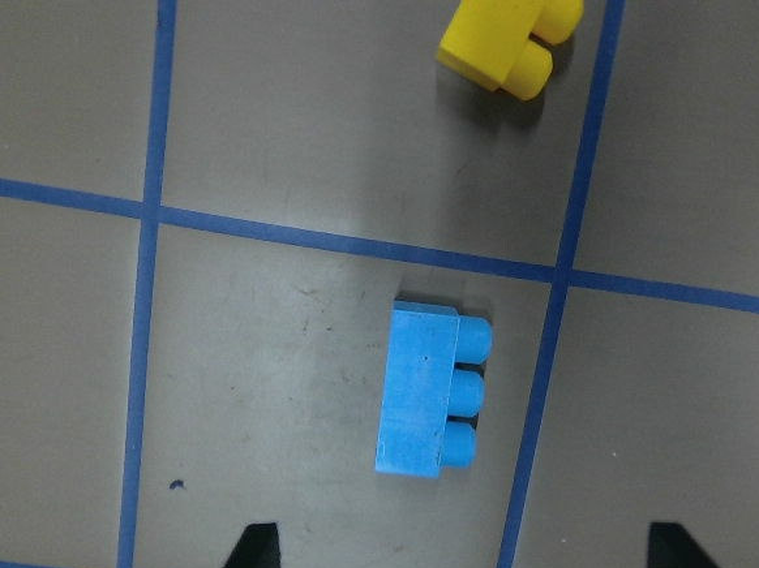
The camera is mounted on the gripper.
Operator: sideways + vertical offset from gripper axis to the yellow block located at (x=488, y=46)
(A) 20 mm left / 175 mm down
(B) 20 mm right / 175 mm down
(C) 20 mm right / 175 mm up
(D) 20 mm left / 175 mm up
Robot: C
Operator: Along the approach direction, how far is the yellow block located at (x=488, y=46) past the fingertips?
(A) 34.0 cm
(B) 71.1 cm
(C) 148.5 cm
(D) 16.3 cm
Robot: D
